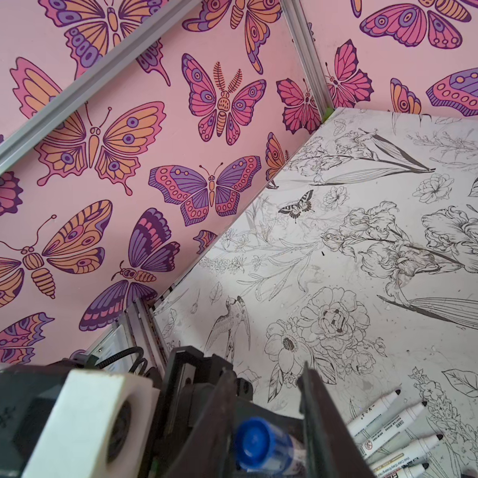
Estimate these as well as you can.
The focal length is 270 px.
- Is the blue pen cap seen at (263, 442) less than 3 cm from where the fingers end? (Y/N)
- Y
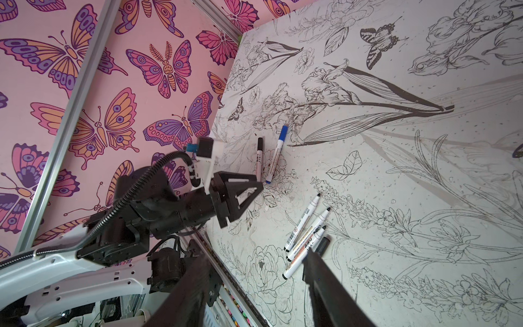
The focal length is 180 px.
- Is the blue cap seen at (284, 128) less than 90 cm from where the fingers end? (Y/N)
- Y
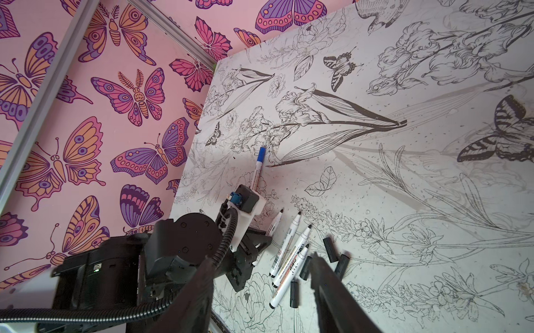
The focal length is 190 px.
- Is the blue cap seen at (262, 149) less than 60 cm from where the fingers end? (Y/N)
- Y
